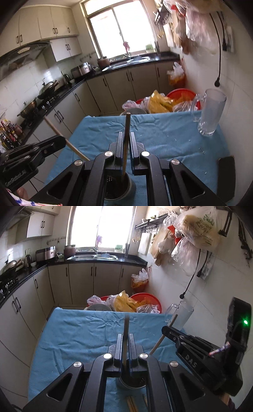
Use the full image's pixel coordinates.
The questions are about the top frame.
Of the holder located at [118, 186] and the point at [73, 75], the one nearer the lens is the holder located at [118, 186].
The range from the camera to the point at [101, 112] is 1.84 m.
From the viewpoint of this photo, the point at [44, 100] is 1.01 m away.
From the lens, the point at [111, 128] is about 0.43 m away.
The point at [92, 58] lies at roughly 1.72 m from the camera.
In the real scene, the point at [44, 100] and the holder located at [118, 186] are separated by 1.43 m, point to point.
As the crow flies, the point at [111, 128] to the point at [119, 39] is 1.77 m.
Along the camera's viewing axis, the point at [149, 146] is 0.31 m out.
